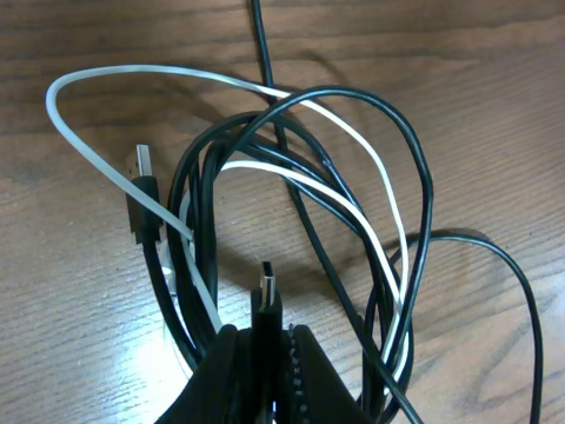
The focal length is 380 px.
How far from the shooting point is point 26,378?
0.591ft

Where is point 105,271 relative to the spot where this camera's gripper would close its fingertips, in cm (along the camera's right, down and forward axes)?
(-8.5, -0.4, 9.5)

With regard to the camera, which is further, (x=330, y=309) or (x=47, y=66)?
(x=330, y=309)

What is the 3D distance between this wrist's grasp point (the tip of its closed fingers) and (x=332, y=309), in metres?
0.15

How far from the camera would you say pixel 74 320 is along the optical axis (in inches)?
7.34

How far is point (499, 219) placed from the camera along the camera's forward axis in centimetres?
27.7

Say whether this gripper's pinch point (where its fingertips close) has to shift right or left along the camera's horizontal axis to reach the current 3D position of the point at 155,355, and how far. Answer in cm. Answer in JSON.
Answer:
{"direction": "left", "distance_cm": 6.3}

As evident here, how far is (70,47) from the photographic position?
0.18 m

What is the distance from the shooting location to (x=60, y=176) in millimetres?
181

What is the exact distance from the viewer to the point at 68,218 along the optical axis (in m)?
0.18

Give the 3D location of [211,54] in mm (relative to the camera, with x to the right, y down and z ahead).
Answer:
(-38, -84, 203)

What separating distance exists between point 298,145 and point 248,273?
7.9cm

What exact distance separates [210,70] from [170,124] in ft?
0.12

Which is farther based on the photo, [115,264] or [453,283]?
[453,283]

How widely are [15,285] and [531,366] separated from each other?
1.137 ft

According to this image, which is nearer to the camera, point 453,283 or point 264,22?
point 264,22

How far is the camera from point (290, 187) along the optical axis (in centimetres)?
22.1

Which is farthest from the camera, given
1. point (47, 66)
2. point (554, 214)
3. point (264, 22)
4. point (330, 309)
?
point (554, 214)

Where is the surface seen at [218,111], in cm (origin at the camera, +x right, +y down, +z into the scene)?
(-3.5, -5.4, 20.6)

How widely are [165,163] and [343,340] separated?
150mm

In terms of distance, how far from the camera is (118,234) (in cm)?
19.2

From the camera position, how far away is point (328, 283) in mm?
233

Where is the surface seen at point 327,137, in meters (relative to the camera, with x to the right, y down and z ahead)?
(0.027, -0.044, 0.229)

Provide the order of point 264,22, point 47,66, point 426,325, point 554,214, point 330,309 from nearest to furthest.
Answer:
point 47,66
point 264,22
point 330,309
point 426,325
point 554,214

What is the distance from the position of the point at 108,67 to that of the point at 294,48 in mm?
101

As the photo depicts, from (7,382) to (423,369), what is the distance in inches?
9.57

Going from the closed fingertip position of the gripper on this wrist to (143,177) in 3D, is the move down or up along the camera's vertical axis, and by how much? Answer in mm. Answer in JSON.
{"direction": "up", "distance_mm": 51}
